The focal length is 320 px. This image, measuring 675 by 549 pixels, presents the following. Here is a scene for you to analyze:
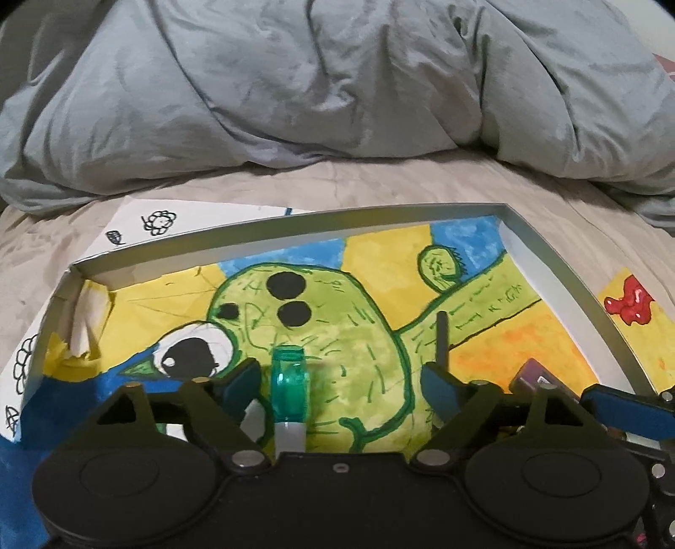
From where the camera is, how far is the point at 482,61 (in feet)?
0.858

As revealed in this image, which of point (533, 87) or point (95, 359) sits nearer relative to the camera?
point (95, 359)

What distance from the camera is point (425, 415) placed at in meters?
0.148

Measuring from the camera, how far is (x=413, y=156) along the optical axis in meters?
0.362

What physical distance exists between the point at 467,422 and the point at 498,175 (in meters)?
0.374

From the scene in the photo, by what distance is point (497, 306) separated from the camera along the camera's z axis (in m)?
0.201

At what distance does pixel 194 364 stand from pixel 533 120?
0.406 metres

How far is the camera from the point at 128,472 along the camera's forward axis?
4.5 cm

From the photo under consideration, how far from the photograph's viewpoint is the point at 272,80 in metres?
0.266

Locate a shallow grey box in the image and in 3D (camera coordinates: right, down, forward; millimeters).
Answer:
(295,222), at (-31, -47, 212)

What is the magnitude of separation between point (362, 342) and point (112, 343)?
161 mm

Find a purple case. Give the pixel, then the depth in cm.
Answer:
(534, 374), 14.7 cm

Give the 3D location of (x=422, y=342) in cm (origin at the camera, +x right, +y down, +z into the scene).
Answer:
(4.8, 3.0, 18.0)

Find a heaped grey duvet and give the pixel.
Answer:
(338, 85)

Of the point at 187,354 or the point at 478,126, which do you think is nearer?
the point at 187,354

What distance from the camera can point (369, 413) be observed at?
149mm

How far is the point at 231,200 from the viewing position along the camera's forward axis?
0.282 metres

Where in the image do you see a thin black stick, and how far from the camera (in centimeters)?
(441, 338), 18.1 centimeters

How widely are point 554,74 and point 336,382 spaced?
1.372ft

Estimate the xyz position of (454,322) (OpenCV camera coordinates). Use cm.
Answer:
(7.1, 1.9, 19.0)

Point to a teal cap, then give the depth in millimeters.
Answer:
[289, 382], 130 millimeters

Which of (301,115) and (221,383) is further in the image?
(301,115)
